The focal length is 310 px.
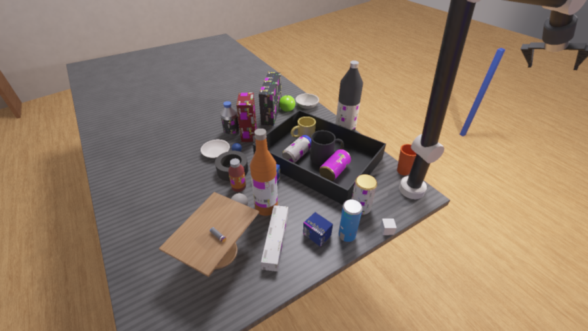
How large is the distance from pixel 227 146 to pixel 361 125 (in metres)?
1.61

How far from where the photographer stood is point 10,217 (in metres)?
1.83

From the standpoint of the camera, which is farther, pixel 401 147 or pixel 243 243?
pixel 401 147

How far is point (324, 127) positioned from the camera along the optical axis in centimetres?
128.4

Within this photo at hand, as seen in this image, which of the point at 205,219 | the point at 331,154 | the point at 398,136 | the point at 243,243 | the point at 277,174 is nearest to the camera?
the point at 205,219

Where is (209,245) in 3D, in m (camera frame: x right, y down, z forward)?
(-0.211, 0.200, 0.769)

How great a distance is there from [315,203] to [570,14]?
33.57 inches

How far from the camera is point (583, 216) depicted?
1.86 m

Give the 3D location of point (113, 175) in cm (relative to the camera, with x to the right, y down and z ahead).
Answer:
(-65.9, 3.7, 111.8)

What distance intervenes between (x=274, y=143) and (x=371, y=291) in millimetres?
876

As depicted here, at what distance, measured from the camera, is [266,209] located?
96.3 centimetres

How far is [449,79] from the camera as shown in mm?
751

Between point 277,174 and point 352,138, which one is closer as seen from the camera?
point 277,174

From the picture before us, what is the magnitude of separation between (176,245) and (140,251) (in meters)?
0.20

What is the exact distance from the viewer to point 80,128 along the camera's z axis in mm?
1339

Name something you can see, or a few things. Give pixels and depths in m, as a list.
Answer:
- can (335, 165): 1.069 m
- box (275, 239): 0.872 m

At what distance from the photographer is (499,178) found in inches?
82.69

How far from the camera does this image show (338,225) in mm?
957
